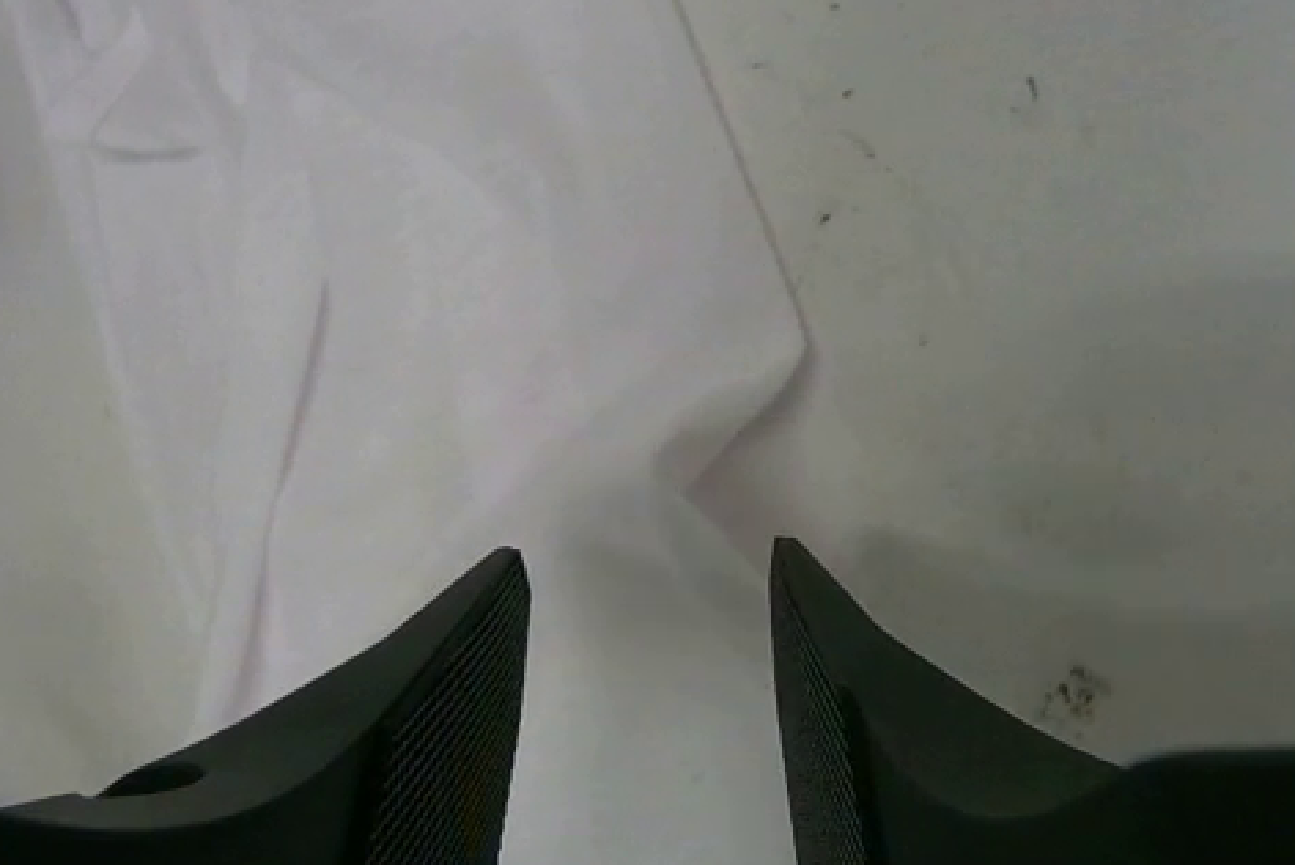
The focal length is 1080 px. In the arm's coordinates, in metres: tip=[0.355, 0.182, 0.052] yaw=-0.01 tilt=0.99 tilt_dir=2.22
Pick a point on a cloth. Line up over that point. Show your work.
Cloth: pixel (437, 286)
Where the gripper would land: (788, 525)
Offset right in the image ≈ -0.088 m
Offset up in the image ≈ 0.037 m
Image right, in the arm's axes = (cos(yaw), sin(yaw)) = (cos(-0.01), sin(-0.01)) = (1.000, -0.010)
Image up, in the arm's axes = (-sin(yaw), cos(yaw)) = (0.010, 1.000)
Move = offset right · image right + offset up · image up = -0.088 · (1.000, -0.010) + 0.037 · (0.010, 1.000) = (-0.088, 0.038) m
Goal = tip + move = (0.355, 0.182) + (-0.088, 0.038) = (0.267, 0.220) m
Length of the move = √((-0.088)² + 0.038²) = 0.096 m
Already lined up (within 0.02 m)? 0.096 ≥ 0.02, so no
